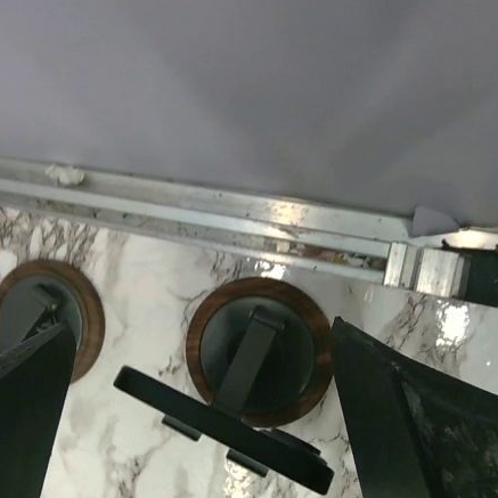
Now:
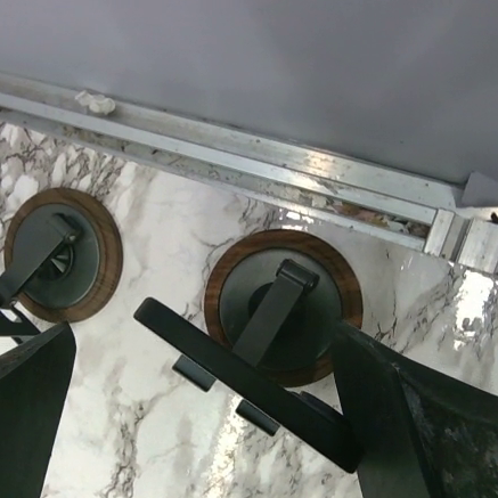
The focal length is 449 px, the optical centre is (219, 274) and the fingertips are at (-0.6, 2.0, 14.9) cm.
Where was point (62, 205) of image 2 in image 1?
[41, 276]
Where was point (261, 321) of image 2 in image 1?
[240, 367]
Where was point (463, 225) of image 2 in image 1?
[416, 254]
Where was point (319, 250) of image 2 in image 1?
[287, 293]
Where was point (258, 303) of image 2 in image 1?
[235, 350]
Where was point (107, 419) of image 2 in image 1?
[105, 479]
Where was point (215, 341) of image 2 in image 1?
[191, 398]
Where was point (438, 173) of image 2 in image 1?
[389, 208]
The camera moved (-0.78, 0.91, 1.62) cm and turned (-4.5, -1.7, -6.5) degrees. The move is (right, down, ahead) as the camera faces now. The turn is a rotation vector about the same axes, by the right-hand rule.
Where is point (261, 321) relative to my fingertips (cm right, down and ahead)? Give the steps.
Same point in image 1: (240, 367)
Lens distortion: small
With the camera's turn undone = (240, 367) rotated by (4.5, 1.7, 6.5) degrees = (244, 333)
Parallax in x = 244 − 261 = -17 px
Pixels from centre = 244 − 219 = 25 px
Depth = (focal length × move right − pixels from centre × move ahead) / parallax = (449 × (-0.78) − 25 × 1.62) / (-17) = (-350.22 − 40.5) / (-17) = -390.72 / (-17) = 23.0 cm
Right of the camera = (x − centre x) × depth / focal length = (261 − 219) × 23.0 / 449 = 2.2 cm
Down from the camera = (y − centre y) × depth / focal length = (321 − 274) × 23.0 / 449 = 2.4 cm
Offset = (right, down, depth) − fingertips = (2.2, 2.4, 23.0) − (-0.6, 2.0, 14.9) = (2.8, 0.4, 8.1) cm
Between the fingers? no
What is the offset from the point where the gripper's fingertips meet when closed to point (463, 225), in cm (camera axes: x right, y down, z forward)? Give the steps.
Same point in image 1: (416, 254)
Lens distortion: small
With the camera's turn undone = (416, 254) rotated by (4.5, 1.7, 6.5) degrees = (436, 242)
Parallax in x = 436 − 463 = -27 px
Pixels from centre = 436 − 219 = 217 px
Depth = (focal length × move right − pixels from centre × move ahead) / parallax = (449 × (-0.78) − 217 × 1.62) / (-27) = (-350.22 − 351.54) / (-27) = -701.76 / (-27) = 26.0 cm
Right of the camera ≈ 14.3 cm
Down from the camera ≈ -2.9 cm
Offset = (right, down, depth) − fingertips = (14.3, -2.9, 26.0) − (-0.6, 2.0, 14.9) = (14.9, -4.9, 11.1) cm
Between the fingers? no
